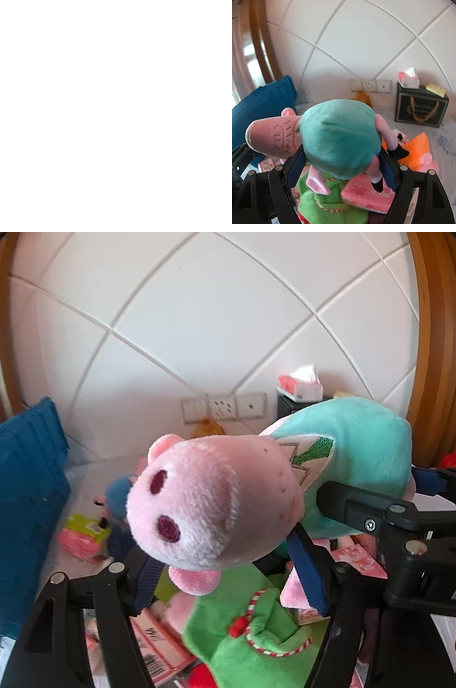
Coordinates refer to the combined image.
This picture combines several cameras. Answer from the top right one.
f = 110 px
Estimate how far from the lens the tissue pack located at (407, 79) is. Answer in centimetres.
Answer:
About 39.9 centimetres from the camera.
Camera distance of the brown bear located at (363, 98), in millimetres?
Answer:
It's 596 millimetres away.
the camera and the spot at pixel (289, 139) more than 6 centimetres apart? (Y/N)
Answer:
Y
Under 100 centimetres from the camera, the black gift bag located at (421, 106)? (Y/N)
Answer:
Y
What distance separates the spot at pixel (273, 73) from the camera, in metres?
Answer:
Around 0.714 metres.
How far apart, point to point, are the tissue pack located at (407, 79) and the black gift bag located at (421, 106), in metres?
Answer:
0.143 metres or so.
